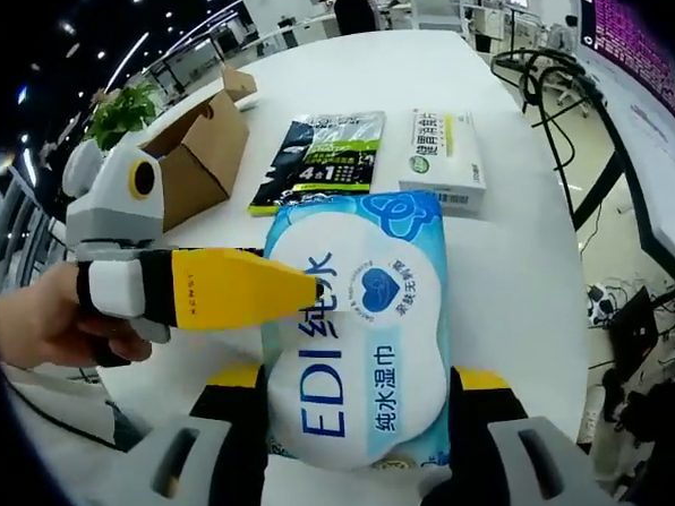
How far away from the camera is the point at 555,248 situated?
127 mm

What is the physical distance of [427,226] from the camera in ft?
0.31

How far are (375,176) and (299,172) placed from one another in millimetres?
76

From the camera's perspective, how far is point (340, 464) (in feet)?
0.21

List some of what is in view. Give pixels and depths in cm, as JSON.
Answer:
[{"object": "white desk", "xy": [503, 257], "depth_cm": 13.9}, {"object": "open cardboard box", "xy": [197, 155], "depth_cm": 19.8}, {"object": "blue wet-wipe pack", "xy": [361, 331], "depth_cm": 8.1}]

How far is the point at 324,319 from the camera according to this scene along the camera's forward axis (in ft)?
0.28

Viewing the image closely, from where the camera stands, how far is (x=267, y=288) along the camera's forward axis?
2.96 inches

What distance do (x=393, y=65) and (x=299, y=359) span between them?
1.615 ft

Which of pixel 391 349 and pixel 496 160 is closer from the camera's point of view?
pixel 391 349

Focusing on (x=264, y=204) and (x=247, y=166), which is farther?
(x=247, y=166)

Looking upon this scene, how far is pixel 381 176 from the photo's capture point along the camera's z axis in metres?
0.20

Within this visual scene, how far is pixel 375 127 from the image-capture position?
23.7 cm

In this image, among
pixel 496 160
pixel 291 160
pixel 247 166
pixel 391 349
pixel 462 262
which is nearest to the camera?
pixel 391 349

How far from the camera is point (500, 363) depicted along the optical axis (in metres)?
0.11

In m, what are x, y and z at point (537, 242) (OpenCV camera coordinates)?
(0.151, -0.010, 0.134)

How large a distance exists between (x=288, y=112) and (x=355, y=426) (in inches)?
15.29

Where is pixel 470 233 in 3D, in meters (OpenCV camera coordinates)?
(0.097, -0.015, 0.155)

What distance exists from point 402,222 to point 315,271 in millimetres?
42
